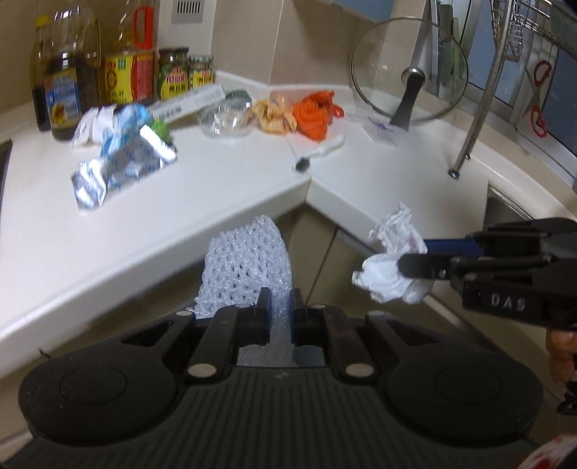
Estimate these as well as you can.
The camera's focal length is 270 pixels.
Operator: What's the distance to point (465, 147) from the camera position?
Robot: From the lens, point (465, 147) is about 42.6 centimeters away.
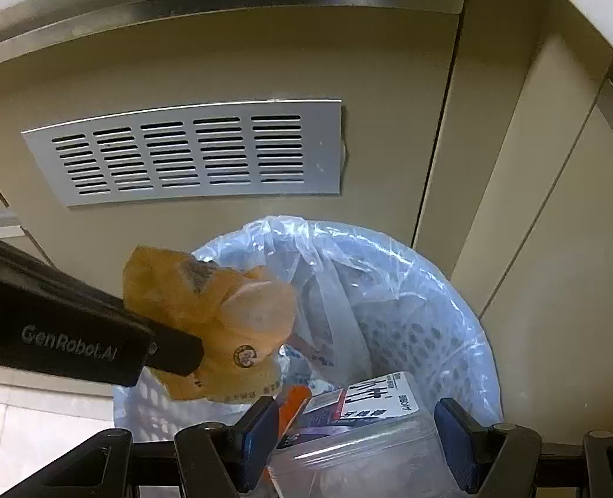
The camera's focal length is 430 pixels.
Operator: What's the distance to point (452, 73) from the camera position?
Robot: From the lens, point (452, 73) is about 22.5 centimeters away.
